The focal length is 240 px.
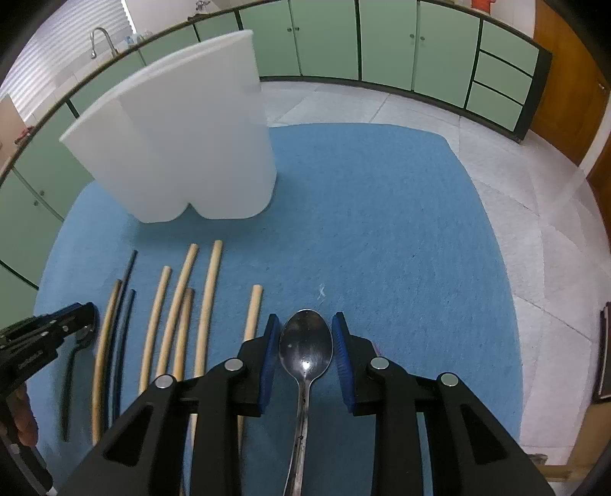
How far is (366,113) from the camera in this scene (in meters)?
1.087

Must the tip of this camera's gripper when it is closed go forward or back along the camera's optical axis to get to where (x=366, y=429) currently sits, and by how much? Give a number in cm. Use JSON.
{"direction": "back", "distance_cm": 3.3}

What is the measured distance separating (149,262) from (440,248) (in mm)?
220

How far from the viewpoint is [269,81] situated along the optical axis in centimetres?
151.9

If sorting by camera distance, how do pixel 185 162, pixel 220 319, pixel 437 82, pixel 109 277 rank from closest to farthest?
1. pixel 185 162
2. pixel 220 319
3. pixel 109 277
4. pixel 437 82

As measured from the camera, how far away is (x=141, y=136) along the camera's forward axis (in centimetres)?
9.4

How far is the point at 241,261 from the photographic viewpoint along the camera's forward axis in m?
0.152

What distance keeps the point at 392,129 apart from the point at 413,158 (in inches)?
2.03

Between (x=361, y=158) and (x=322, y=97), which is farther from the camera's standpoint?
(x=322, y=97)

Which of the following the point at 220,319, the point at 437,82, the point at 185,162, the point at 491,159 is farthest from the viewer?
the point at 437,82

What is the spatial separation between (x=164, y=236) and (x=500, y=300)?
10.28 inches

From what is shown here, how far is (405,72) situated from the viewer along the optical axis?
1.015 m

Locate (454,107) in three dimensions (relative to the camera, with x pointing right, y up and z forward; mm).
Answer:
(955, 977, 1033)

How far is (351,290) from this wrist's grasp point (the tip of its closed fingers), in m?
0.032

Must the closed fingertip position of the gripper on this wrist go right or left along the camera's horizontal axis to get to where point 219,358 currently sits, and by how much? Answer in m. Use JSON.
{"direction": "left", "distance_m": 0.052}

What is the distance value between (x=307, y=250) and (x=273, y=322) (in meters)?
0.057

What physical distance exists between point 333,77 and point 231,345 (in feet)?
5.957

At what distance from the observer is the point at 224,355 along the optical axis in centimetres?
12.4

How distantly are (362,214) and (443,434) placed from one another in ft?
0.456

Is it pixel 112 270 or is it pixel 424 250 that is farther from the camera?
pixel 112 270

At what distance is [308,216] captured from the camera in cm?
16.1

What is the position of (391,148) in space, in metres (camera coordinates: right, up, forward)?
(0.080, 0.103, 0.189)

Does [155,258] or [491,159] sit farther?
[491,159]

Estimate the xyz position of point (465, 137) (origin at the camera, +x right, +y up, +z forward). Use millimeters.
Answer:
(886, 681, 942)

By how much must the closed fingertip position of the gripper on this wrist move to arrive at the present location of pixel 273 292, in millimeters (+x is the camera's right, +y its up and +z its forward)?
(-20, 17, 10)

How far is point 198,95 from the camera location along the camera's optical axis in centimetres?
7.5

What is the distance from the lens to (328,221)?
0.158 meters
